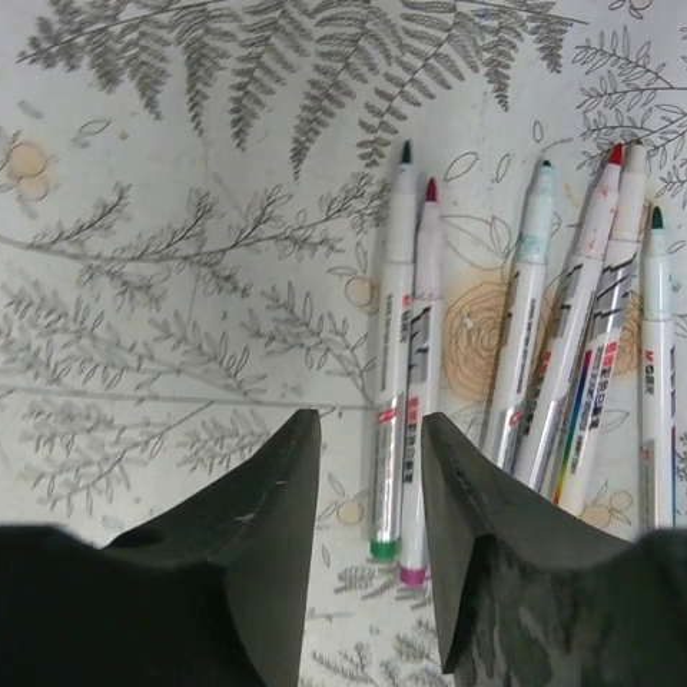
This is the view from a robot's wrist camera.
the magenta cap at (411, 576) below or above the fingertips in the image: Below
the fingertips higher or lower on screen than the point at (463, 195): Lower
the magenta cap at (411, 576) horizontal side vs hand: Right
